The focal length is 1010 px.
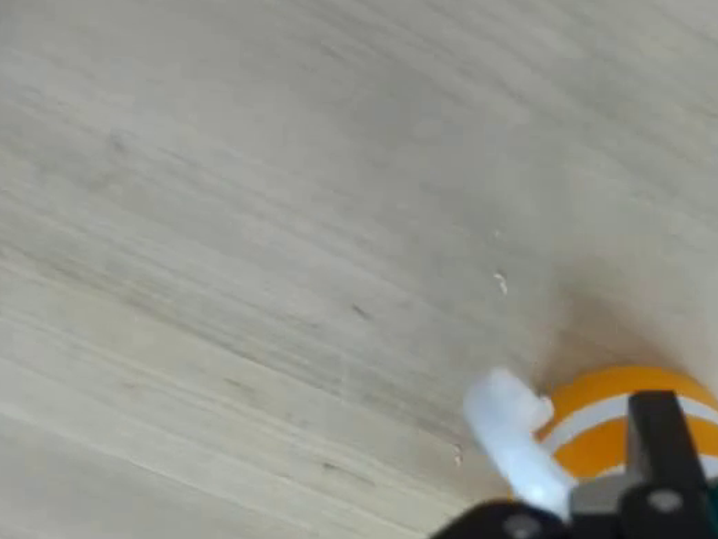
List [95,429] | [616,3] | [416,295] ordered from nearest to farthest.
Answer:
[616,3] → [416,295] → [95,429]

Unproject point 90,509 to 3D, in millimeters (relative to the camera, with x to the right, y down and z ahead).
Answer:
(-73, 67, 296)

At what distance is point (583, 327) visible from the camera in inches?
10.39

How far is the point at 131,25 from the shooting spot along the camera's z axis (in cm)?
25.6

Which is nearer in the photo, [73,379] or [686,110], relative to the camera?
[686,110]

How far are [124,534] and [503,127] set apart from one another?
0.156 metres

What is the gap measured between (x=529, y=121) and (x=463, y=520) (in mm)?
150

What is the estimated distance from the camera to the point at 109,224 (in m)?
0.271

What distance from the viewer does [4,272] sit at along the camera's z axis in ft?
0.913

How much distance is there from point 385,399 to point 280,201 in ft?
0.194

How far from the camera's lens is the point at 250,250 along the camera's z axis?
26.9 cm

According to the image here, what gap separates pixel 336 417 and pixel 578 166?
3.71 inches

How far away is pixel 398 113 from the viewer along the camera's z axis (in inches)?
10.01

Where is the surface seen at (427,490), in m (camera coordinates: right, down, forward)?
(0.019, 0.062, 0.283)

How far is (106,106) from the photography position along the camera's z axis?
262 mm

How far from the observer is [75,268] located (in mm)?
275

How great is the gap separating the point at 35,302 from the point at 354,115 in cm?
9.6

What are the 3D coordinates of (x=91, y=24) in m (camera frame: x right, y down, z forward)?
(-0.060, -0.056, 0.257)

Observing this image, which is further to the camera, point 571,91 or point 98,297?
point 98,297

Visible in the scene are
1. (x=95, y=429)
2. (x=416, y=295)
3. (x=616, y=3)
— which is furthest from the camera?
(x=95, y=429)

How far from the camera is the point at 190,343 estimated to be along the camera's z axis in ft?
0.912

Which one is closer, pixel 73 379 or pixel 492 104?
pixel 492 104

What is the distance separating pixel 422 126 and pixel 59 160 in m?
0.088
